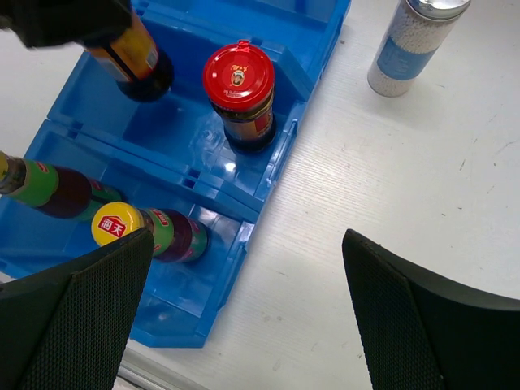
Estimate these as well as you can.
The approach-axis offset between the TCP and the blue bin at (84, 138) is 16.6 cm.
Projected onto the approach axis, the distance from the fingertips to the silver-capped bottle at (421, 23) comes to 23.5 cm.
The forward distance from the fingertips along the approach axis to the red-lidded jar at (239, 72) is 19.0 cm.
